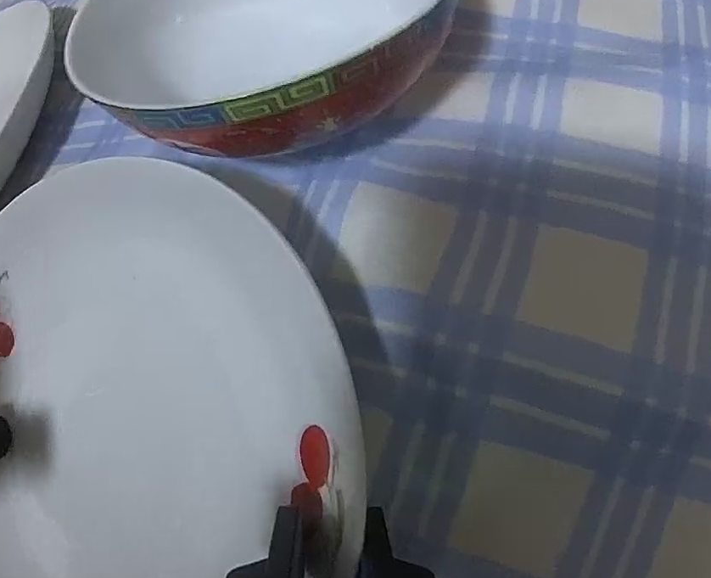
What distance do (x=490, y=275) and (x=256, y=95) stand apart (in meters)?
0.07

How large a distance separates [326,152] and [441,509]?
104 millimetres

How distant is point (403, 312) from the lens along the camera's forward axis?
0.13 m

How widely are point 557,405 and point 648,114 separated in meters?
0.09

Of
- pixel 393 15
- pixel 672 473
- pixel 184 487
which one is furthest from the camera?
pixel 393 15

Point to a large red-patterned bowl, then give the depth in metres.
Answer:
[270, 30], 0.175 metres

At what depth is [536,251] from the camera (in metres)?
0.12

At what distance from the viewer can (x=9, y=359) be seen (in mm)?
166

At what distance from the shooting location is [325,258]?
5.56 inches

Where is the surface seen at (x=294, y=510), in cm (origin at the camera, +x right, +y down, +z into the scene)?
(-1.4, 4.9, 10.9)

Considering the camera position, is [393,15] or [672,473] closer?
[672,473]

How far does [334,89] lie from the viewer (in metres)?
0.11

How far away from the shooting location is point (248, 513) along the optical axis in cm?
12.9

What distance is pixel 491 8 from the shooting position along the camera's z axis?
15.5 centimetres

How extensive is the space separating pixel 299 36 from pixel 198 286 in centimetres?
9.7

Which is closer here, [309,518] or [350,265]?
[309,518]

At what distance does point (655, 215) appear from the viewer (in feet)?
0.38

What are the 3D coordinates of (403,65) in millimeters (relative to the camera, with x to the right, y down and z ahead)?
(11, -53, 115)
